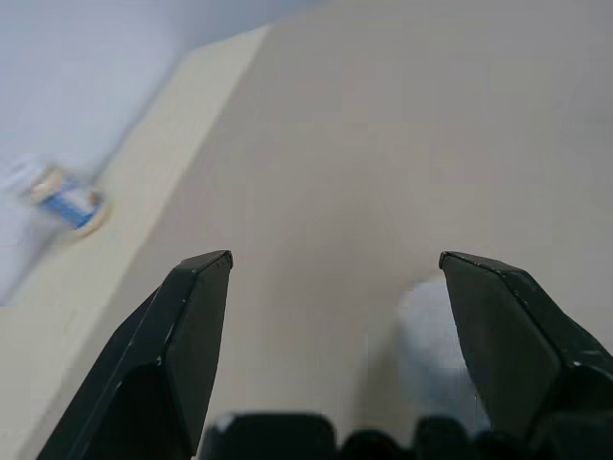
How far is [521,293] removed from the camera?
71mm

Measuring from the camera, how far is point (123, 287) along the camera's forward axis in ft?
1.273

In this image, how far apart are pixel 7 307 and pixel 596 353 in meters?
0.630

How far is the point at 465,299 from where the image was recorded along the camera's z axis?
9.1 centimetres

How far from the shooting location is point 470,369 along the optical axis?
8.6 cm

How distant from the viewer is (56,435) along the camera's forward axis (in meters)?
0.053

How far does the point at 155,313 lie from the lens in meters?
0.067

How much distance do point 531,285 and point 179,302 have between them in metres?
0.068

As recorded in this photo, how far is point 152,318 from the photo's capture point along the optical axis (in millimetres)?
66

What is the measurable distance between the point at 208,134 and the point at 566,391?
0.489 m

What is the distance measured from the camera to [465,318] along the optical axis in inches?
3.55

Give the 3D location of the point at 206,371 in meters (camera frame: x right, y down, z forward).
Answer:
(-0.020, 0.029, 0.077)

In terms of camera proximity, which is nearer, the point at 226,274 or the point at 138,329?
the point at 138,329

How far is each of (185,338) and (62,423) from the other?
0.021 m

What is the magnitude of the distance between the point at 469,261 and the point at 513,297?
0.021 meters

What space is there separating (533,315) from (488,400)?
23 mm

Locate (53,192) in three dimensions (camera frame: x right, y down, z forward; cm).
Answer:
(-32.0, -5.0, 47.2)

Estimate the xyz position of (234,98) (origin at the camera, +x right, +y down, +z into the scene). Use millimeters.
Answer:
(-100, -184, 520)

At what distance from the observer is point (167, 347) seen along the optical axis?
2.38 inches

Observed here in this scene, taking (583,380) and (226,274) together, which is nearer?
(583,380)
